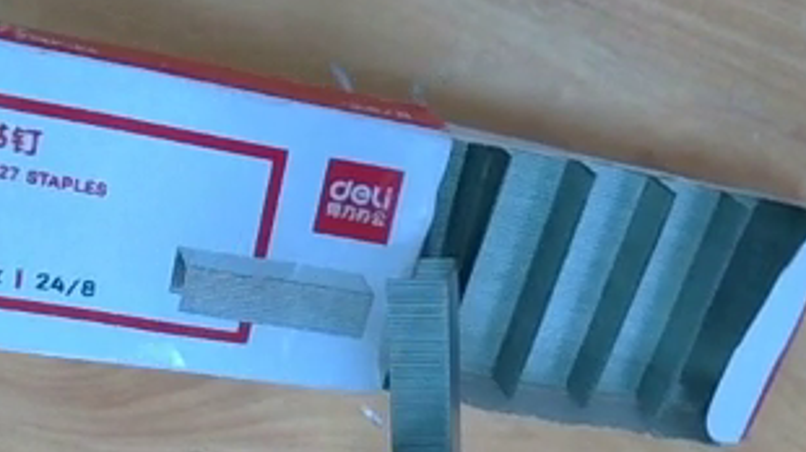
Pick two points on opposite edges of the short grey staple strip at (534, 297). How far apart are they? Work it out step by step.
Physical size ≈ 3.6 cm
Opposite edges: (503, 389), (582, 163)
Size in pixels = sqrt((582 - 503)^2 + (389 - 163)^2) = 239 px
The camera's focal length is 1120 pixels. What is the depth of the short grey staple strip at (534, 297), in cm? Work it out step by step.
Depth = focal length * physical size / size in pixels = 1120 * 3.6 / 239 = 16.9 cm
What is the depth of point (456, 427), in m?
0.15
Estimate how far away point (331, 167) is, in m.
0.14
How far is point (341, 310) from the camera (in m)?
0.15
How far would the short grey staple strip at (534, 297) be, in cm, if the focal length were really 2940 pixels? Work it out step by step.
Depth = focal length * physical size / size in pixels = 2940 * 3.6 / 239 = 44.3 cm
